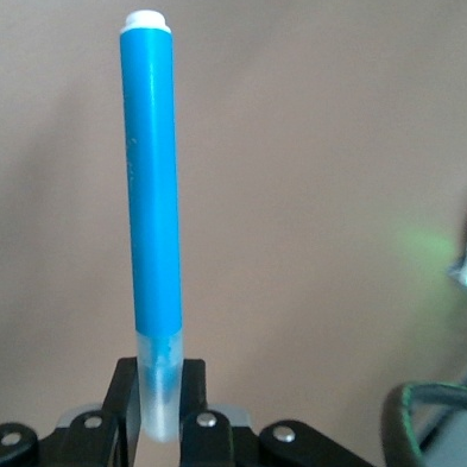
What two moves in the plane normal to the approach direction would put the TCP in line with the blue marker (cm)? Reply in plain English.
The offset is 0.0 cm left and 6.7 cm up.
